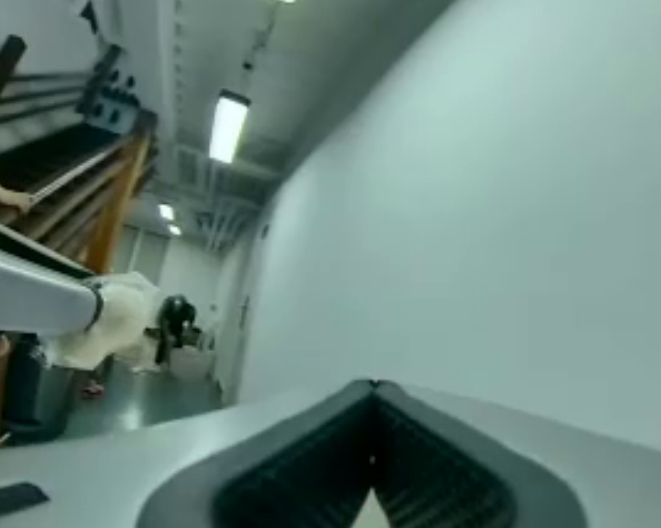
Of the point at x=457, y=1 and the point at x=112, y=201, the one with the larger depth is the point at x=112, y=201.
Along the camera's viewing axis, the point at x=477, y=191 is seventy-one centimetres out.
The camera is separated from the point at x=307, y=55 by one hundred ninety-nine centimetres.
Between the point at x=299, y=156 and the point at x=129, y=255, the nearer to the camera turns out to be the point at x=299, y=156.
